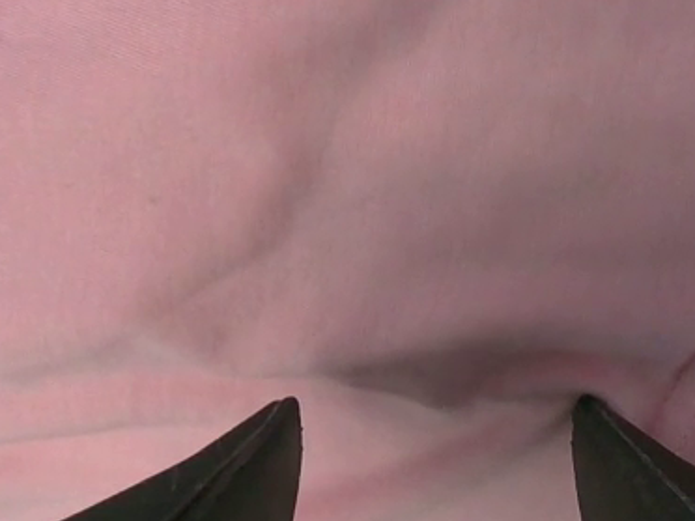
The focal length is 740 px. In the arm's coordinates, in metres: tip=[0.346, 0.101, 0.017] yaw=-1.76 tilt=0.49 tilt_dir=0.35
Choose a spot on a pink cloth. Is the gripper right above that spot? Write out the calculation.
Pink cloth: pixel (434, 155)
Going straight down, the gripper lands at: (448, 394)
Error right in the picture ≈ -0.002 m
Error up in the picture ≈ 0.052 m
Picture right, in the arm's axes = (cos(yaw), sin(yaw)) = (cos(-1.76), sin(-1.76)) = (-0.188, -0.982)
Picture up, in the arm's axes = (-sin(yaw), cos(yaw)) = (0.982, -0.188)
Move = error right × picture right + error up × picture up = -0.002 × (-0.188, -0.982) + 0.052 × (0.982, -0.188) = (0.051, -0.008) m
New position = tip + move = (0.346, 0.101) + (0.051, -0.008) = (0.397, 0.093) m
Length of the move = √(0.051² + (-0.008)²) = 0.052 m
Lined up (within 0.02 m)? 0.052 ≥ 0.02, so no
